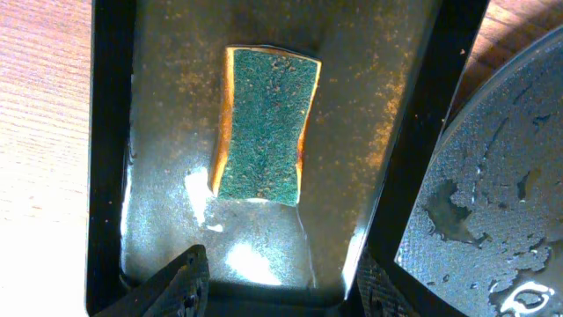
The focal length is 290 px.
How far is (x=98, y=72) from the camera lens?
13.6 centimetres

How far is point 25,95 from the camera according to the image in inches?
6.66

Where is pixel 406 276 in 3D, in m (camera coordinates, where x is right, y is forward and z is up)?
(0.031, 0.071, -0.029)

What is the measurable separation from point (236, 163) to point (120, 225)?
0.096 m

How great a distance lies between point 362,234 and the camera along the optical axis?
218 mm

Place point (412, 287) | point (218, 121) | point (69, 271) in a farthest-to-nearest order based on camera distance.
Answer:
1. point (69, 271)
2. point (218, 121)
3. point (412, 287)

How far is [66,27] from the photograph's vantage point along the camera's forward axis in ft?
0.529

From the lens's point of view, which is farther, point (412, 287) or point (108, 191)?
point (108, 191)

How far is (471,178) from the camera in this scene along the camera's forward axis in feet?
0.712

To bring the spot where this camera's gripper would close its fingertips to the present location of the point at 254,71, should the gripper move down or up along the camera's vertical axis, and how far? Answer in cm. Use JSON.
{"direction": "up", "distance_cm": 8.0}

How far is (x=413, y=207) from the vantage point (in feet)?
0.574

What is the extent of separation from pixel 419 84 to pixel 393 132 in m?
0.035

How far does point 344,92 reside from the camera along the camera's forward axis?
0.610 feet

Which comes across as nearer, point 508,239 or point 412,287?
point 412,287

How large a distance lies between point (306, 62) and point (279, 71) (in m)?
0.016

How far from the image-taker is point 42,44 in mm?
162

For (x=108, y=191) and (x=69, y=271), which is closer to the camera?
(x=108, y=191)

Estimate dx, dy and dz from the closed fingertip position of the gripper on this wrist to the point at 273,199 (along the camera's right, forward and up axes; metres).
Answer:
(-0.006, 0.081, 0.009)

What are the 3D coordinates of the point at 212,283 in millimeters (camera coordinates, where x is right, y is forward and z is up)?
(-54, 215, -94)

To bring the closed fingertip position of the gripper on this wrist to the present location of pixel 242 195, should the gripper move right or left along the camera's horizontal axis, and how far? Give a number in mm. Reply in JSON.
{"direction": "left", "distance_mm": 24}

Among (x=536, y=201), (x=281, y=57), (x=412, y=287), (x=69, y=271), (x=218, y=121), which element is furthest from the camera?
(x=536, y=201)

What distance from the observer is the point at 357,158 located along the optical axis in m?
0.200

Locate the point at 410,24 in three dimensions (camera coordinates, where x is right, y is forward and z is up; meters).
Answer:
(0.079, 0.178, 0.085)

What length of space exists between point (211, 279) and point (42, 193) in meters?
0.128

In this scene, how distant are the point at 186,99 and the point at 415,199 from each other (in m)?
0.154

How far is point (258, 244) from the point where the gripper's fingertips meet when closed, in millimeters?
120

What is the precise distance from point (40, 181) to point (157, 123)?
0.089 metres
